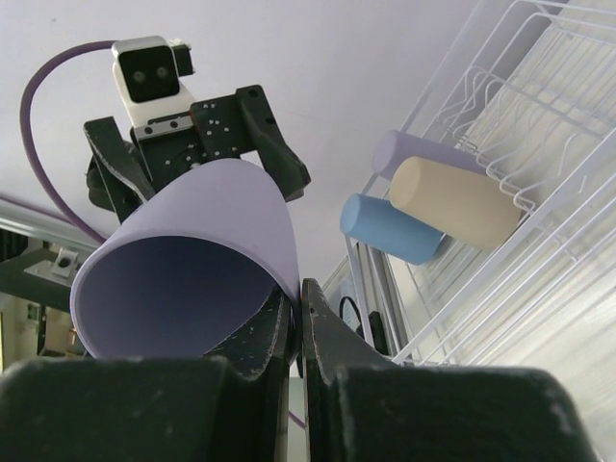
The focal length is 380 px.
> camera to the point at (205, 256) longer than camera to the point at (109, 193)?
nope
> From this vantage point, how far off is the point at (129, 172)? Give it in inches. Just the number.
9.5
> Distance of the point at (372, 97) from the lens? Give it in inches. Just the number.
24.9
> From where this photo was taken, how far away is the point at (568, 49)? Give it in inches. Just the number.
18.1
